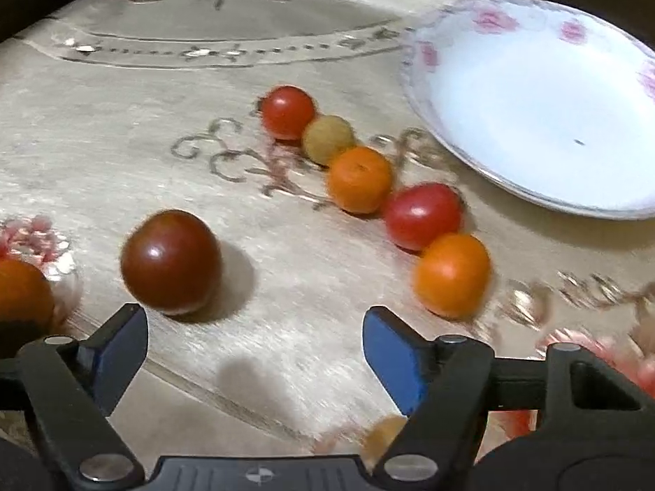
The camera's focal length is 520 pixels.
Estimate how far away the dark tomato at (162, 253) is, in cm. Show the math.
True span ≈ 4.1 cm
Opposite edges: (136, 228), (210, 301)
Span in pixels = sqrt((210 - 136)^2 + (301 - 228)^2) = 104 px
Distance from the camera = focal length * true span / span in pixels = 520 * 4.1 / 104 = 20.5 cm
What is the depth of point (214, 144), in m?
0.27
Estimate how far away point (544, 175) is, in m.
0.23
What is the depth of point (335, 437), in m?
0.17
